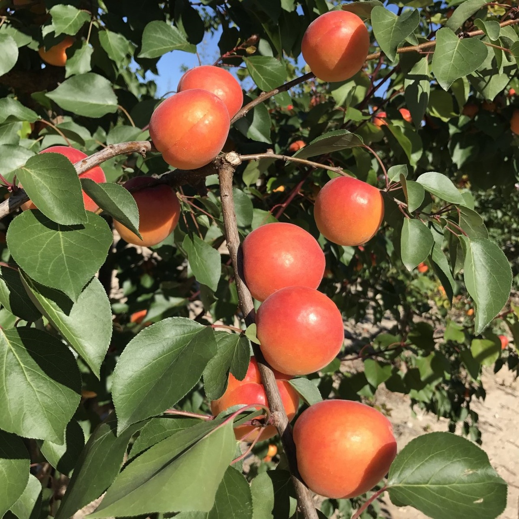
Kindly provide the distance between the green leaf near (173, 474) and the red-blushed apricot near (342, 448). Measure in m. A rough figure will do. The distance is about 0.09 metres.
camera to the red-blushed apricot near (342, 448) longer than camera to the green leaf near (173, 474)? Yes.
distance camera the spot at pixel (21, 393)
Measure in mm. Estimated at 318 millimetres.
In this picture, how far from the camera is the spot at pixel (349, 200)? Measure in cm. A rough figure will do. I'd say 42 centimetres.
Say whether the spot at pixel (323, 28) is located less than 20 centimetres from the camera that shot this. No.
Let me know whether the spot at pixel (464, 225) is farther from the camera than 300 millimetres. Yes.
